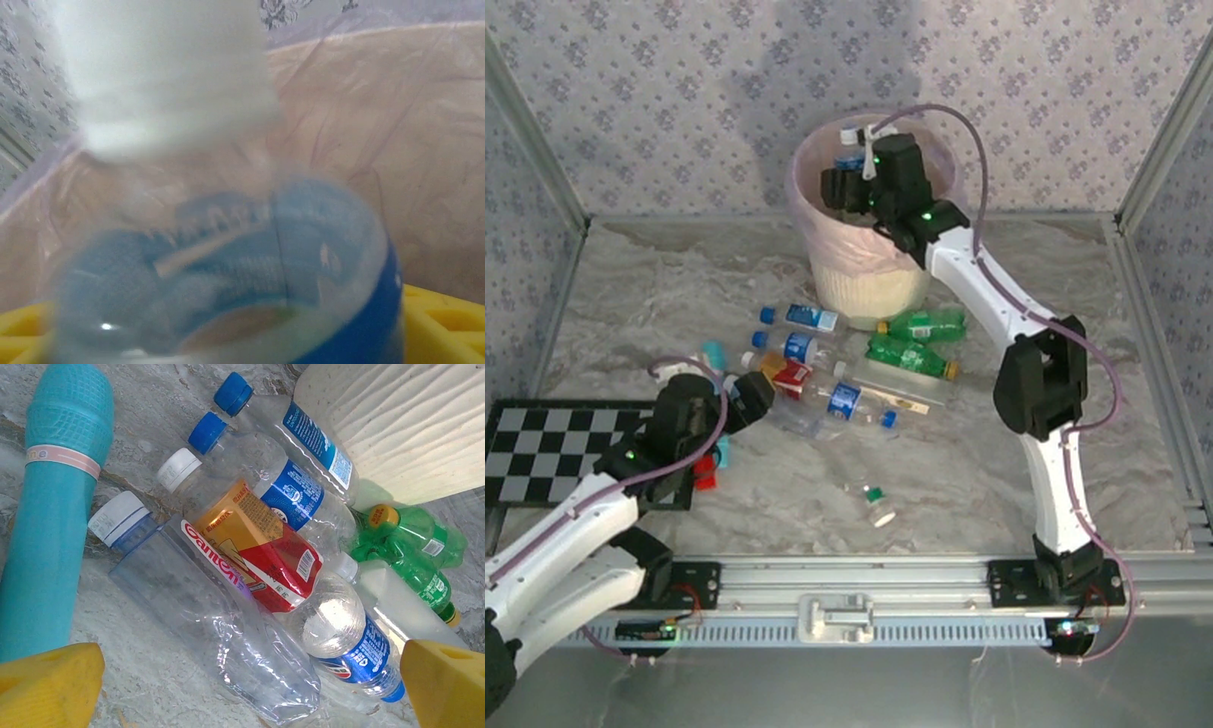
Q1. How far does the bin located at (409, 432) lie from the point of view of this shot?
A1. Approx. 0.256m

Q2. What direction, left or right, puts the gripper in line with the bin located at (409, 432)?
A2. Right

